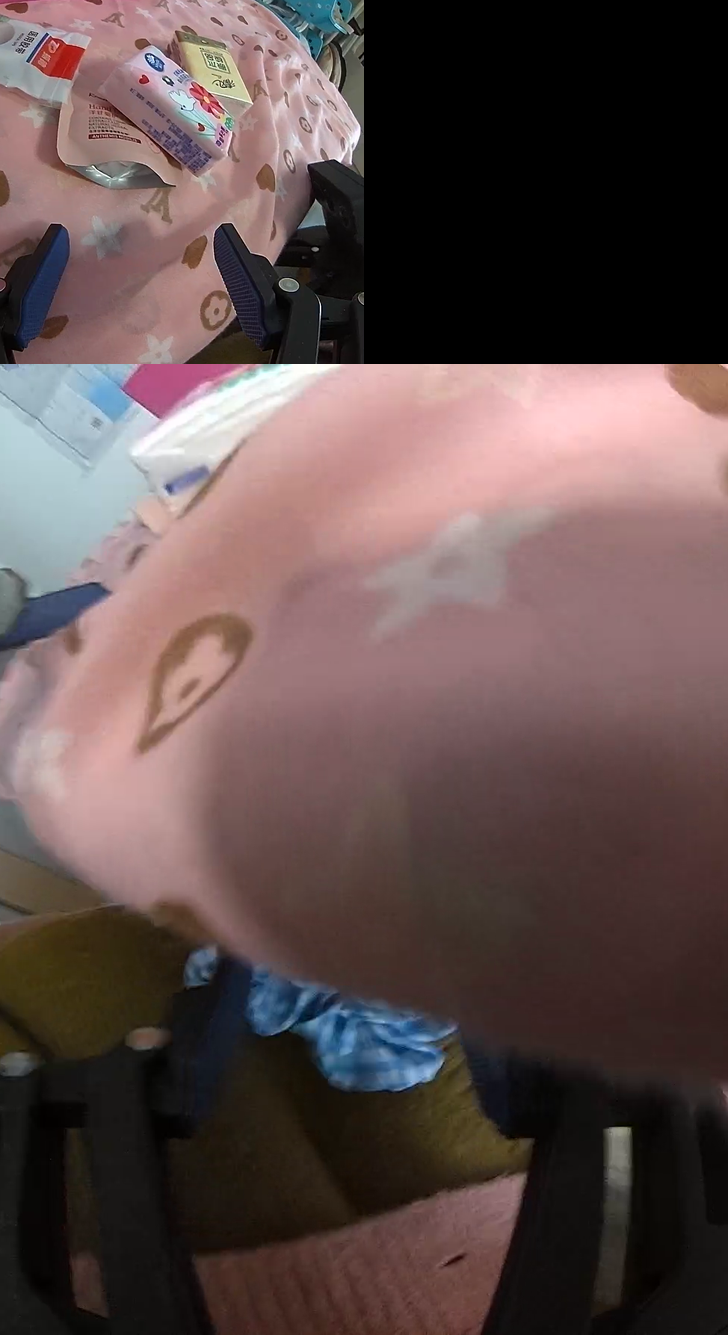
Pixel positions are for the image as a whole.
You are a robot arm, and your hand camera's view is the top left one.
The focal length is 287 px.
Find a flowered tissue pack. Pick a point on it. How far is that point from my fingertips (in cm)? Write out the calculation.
Where the fingertips would meet: pixel (141, 229), depth ≈ 13.1 cm
Flowered tissue pack: pixel (178, 111), depth ≈ 14.1 cm
Forward = object depth − fingertip depth = 14.1 − 13.1 = 1.0 cm
Right of the fingertips ≈ 1.9 cm
Down from the fingertips ≈ -5.6 cm
Distance = √(forward² + right² + down²) = √(1.0² + 1.9² + (-5.6)²) = 6.0 cm
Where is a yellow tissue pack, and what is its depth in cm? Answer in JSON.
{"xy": [215, 69], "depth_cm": 20.5}
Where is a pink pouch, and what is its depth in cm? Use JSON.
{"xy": [103, 134], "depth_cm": 14.1}
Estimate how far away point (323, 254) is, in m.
0.191
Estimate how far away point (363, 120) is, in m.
1.265
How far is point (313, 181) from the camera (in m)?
0.211
